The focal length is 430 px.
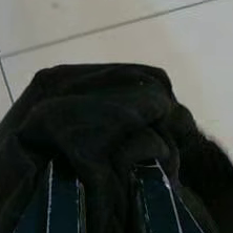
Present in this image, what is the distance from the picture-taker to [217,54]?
2.927 feet

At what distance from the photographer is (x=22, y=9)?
82.3 cm

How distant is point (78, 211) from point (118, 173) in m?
0.017

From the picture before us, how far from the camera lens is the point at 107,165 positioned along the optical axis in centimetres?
9.2

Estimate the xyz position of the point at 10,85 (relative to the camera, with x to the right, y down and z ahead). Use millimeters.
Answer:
(-198, -59, 780)

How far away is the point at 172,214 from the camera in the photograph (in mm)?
79

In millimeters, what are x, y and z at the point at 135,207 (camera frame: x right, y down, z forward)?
(4, 18, 84)

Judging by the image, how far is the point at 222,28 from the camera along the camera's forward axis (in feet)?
2.983

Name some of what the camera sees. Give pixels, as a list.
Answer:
- bunched black garment [95, 124]

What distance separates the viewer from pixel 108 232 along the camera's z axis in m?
0.087

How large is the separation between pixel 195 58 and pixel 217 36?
74mm

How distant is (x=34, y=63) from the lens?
2.626 ft

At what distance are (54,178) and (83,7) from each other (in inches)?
31.65

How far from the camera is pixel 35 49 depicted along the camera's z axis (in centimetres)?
80.9
